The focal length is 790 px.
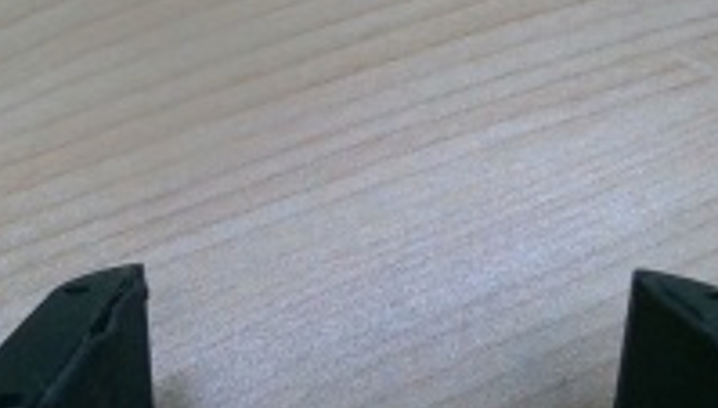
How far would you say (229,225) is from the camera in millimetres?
122

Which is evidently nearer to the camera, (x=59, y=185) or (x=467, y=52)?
(x=59, y=185)

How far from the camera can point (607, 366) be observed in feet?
0.366

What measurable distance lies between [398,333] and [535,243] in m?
0.027

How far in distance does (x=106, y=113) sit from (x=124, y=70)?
1.0 centimetres

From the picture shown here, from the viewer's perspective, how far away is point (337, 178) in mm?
128

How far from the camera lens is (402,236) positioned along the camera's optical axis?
12.2cm

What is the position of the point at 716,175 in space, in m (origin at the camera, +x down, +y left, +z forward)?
(-0.004, -0.058, 0.133)

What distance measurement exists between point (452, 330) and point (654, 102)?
59 mm

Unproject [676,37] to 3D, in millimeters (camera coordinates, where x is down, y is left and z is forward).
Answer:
(-30, -58, 152)

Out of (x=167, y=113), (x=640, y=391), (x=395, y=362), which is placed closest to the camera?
(x=640, y=391)

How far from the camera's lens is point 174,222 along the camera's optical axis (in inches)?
4.79

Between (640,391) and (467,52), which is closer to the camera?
(640,391)

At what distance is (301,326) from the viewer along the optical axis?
0.112m

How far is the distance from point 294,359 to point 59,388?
48mm

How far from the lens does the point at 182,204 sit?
124mm

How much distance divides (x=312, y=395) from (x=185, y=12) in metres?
0.080

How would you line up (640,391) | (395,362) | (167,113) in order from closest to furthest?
(640,391), (395,362), (167,113)

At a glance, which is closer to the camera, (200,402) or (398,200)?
(200,402)

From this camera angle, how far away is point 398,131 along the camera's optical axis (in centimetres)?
13.5

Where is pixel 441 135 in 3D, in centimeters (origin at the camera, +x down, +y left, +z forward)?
(-1.1, -1.4, 13.5)

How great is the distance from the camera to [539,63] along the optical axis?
146 mm
